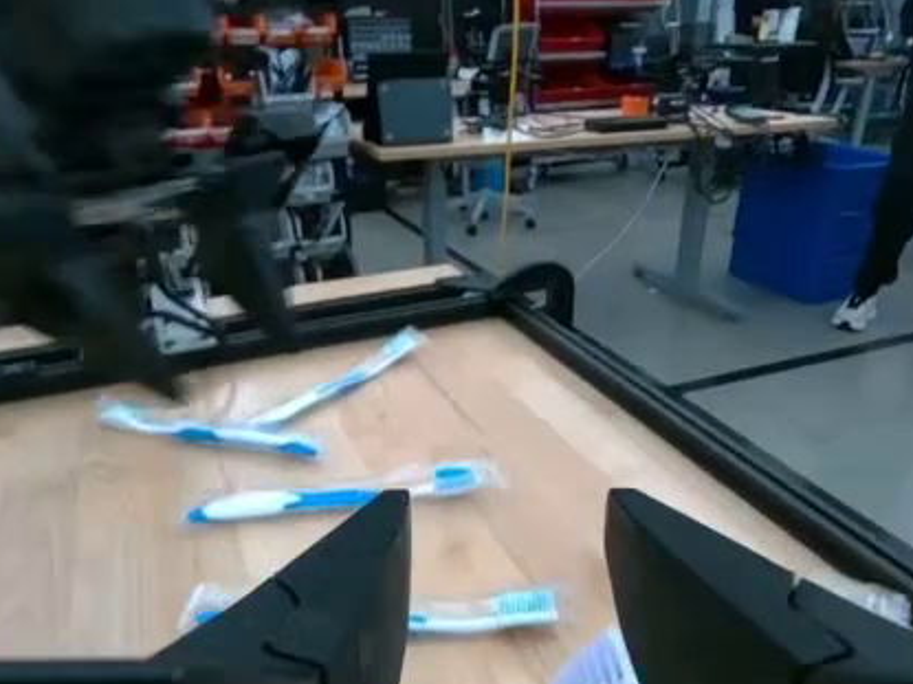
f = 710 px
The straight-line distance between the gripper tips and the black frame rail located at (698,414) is 43.7 cm.
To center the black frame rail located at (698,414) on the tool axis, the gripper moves 17.5 cm right and 13.7 cm down.
